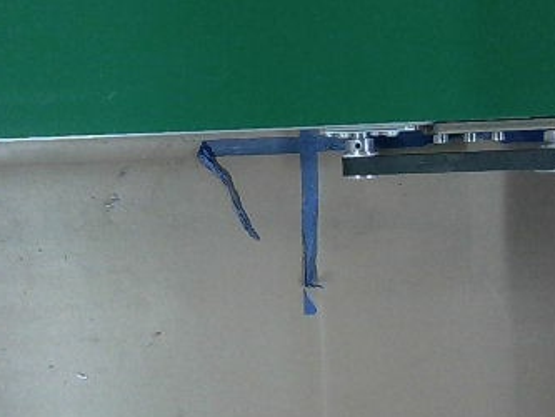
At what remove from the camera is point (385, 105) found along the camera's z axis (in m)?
0.393

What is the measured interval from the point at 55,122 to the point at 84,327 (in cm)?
14.0

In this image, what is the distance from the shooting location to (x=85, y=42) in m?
0.388

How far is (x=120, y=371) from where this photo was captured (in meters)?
0.470

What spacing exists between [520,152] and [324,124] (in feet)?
0.330

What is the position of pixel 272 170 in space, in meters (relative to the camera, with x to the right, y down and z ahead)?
(-0.003, -0.022, 0.463)

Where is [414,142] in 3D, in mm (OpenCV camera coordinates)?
(72, -35, 413)

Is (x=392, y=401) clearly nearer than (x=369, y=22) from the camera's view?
No

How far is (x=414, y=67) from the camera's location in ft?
1.287

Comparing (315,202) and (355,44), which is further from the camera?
(315,202)

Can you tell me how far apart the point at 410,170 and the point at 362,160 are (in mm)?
26

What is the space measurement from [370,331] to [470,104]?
155mm

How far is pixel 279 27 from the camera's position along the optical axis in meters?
0.390

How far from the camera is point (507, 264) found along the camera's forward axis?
0.471 m

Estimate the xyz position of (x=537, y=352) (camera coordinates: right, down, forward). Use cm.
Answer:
(15.8, 8.8, 47.6)

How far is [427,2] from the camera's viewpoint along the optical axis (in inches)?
15.37

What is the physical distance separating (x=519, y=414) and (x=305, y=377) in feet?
0.434

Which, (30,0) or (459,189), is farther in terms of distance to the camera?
(459,189)

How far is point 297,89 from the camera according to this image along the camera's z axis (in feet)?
1.284

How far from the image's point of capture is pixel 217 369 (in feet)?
1.547

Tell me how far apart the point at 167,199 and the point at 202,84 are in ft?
0.317
